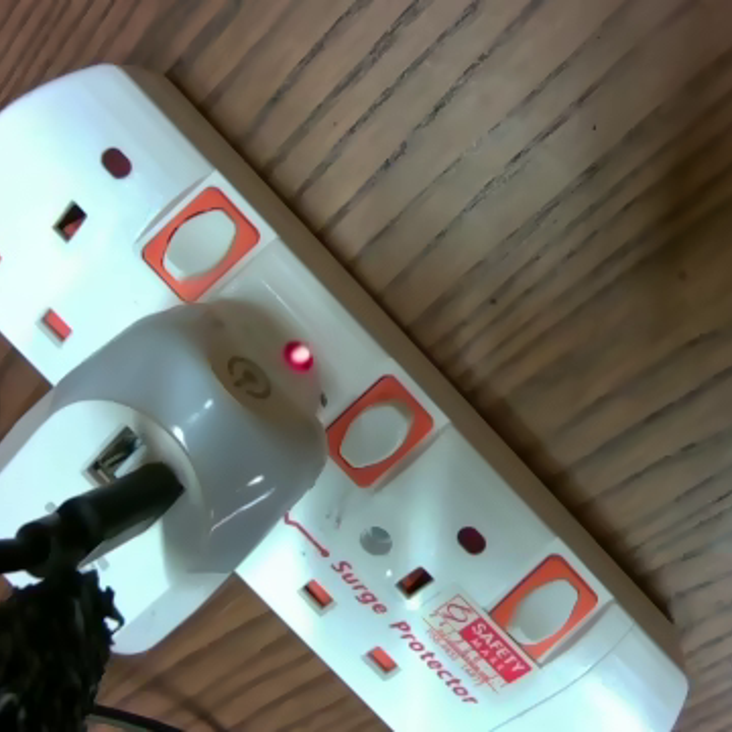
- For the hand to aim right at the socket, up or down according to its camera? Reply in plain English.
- In my own camera frame, to point at the socket I have to go up.
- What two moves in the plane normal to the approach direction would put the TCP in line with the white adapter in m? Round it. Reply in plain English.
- Lining the jaws up with the white adapter requires a translation of 0.04 metres left and 0.01 metres up.
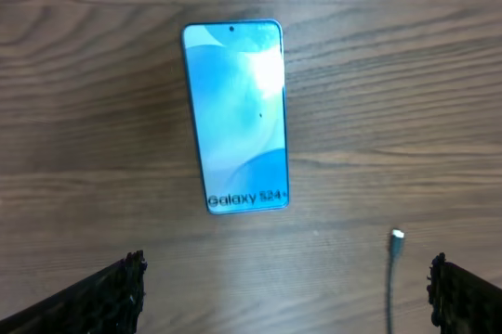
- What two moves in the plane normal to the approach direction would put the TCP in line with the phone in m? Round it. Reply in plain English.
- Lining the jaws up with the phone requires a translation of 0.04 metres left and 0.00 metres up.
